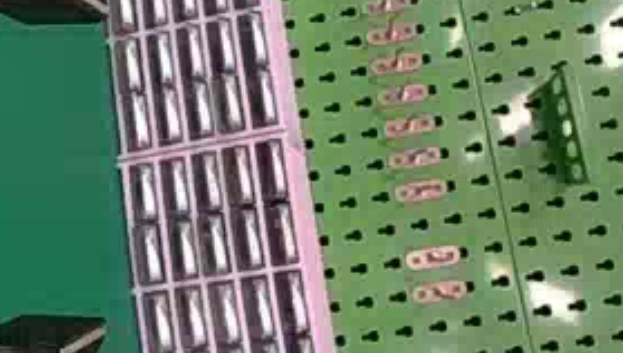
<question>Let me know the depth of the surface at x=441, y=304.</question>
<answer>The surface at x=441, y=304 sits about 695 mm away.</answer>
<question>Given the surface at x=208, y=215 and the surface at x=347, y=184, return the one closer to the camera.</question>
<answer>The surface at x=208, y=215 is closer.</answer>
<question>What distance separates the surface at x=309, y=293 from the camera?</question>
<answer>Somewhere near 573 mm.</answer>
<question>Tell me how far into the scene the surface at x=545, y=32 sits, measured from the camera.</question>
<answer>Looks like 711 mm.</answer>
